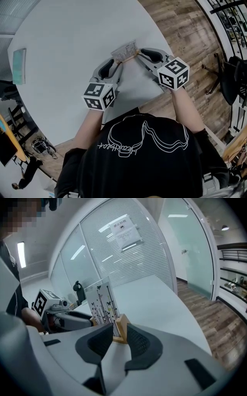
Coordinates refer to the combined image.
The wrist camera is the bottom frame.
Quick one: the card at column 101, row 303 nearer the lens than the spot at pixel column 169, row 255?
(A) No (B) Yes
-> B
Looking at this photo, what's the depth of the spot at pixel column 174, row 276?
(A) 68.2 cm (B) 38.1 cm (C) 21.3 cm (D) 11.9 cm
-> A
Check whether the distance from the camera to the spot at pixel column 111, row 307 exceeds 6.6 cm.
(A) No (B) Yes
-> B
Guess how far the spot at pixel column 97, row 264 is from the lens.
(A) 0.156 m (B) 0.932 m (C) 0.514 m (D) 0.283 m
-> B
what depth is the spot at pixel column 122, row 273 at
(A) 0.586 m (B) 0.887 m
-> B
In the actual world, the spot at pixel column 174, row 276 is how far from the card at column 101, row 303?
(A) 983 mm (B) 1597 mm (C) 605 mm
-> A
